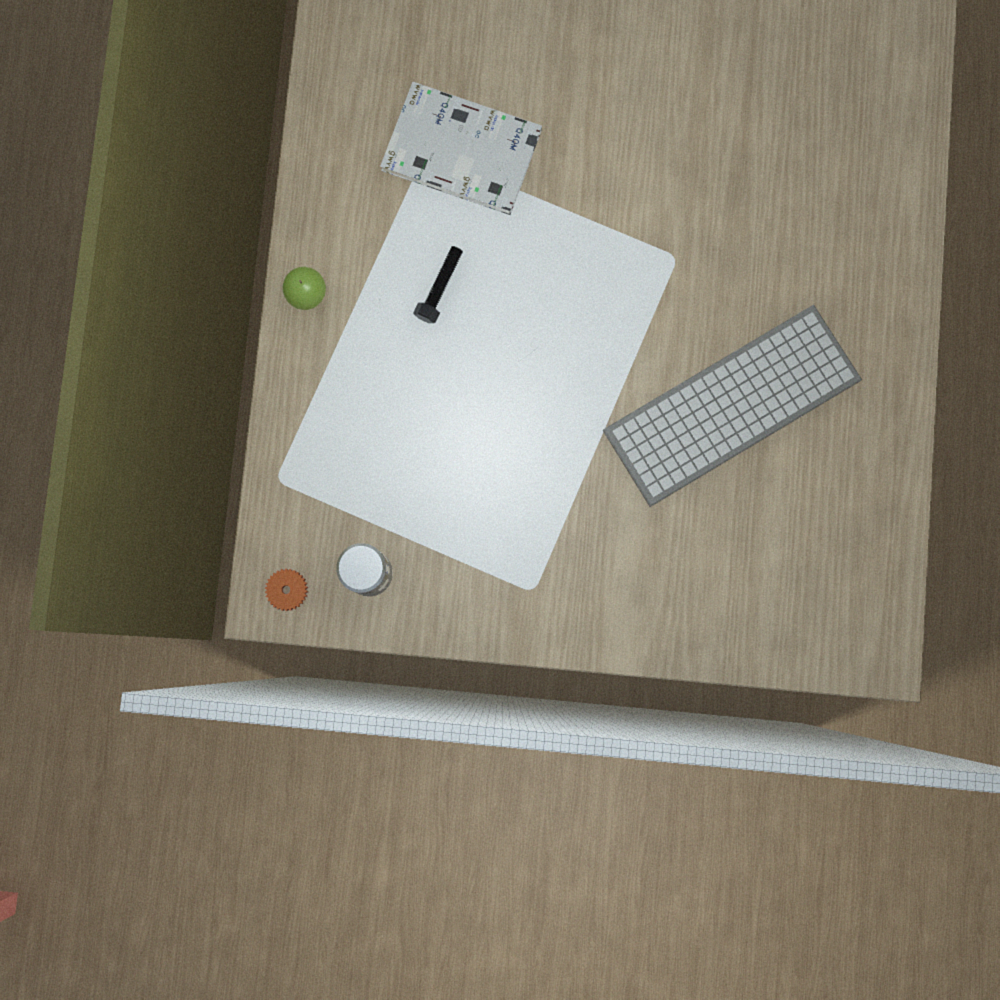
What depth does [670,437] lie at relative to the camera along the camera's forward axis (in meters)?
1.860

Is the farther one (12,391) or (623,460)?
(12,391)

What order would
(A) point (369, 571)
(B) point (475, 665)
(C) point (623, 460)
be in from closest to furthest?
(A) point (369, 571)
(C) point (623, 460)
(B) point (475, 665)

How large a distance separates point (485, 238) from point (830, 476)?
1.997 ft

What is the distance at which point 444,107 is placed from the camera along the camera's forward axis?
6.295 feet

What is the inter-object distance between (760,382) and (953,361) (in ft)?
3.233

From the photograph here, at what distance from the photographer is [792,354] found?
6.160 ft

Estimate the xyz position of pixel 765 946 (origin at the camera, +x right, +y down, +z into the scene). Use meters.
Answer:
(0.517, 0.869, 2.536)

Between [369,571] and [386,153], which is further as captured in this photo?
[386,153]

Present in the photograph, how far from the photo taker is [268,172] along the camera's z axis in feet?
8.939

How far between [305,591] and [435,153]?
2.185 feet

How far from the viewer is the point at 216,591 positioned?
261.2cm

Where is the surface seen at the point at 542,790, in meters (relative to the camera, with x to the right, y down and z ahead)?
(0.084, 0.573, 2.572)

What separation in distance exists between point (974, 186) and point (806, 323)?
107.7cm

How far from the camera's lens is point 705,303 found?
190.3cm

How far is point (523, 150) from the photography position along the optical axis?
1.911 metres

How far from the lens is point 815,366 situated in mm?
1872
